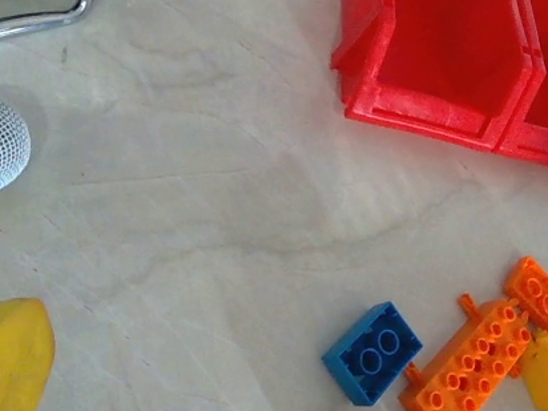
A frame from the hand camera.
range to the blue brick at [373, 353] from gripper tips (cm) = 21.6
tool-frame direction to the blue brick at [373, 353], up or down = down
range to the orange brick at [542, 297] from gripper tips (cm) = 32.7
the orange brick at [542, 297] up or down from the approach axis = down
